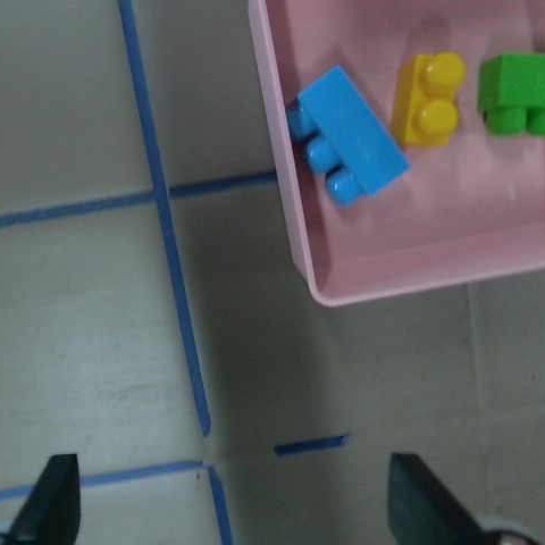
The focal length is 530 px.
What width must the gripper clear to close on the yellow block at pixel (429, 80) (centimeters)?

Looks like 4.1 cm.

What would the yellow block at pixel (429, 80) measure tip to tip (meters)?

close to 0.063 m

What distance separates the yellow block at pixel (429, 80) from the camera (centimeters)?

Maybe 37.9 cm.

